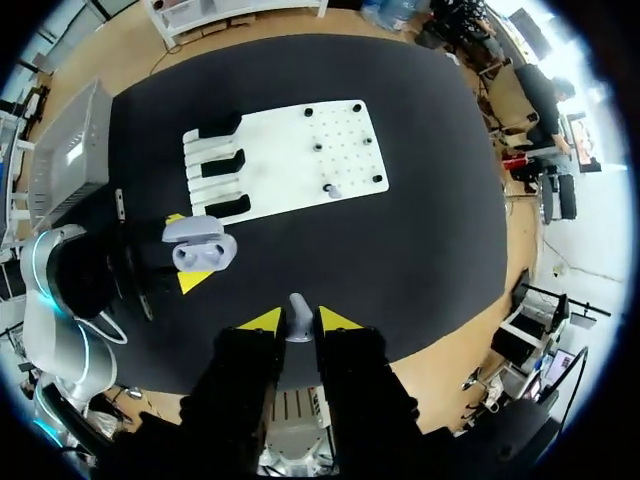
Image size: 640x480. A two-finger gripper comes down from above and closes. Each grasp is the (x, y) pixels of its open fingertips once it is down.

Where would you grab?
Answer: [[223, 153], [228, 182]]

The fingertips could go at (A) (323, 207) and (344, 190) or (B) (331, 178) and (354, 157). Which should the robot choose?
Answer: A

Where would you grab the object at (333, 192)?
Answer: [[319, 200], [340, 187]]

